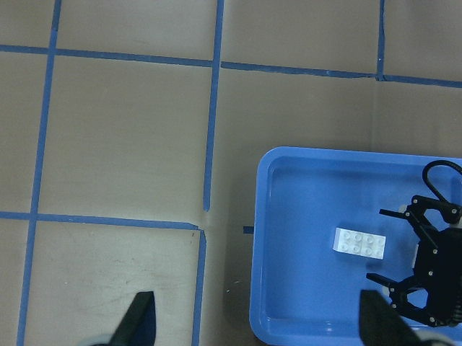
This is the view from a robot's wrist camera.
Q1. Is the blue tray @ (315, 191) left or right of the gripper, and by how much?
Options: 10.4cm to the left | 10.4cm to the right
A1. 10.4cm to the right

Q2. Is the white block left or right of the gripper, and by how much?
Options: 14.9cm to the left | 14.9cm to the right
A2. 14.9cm to the right

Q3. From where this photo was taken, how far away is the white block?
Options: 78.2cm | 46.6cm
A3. 46.6cm

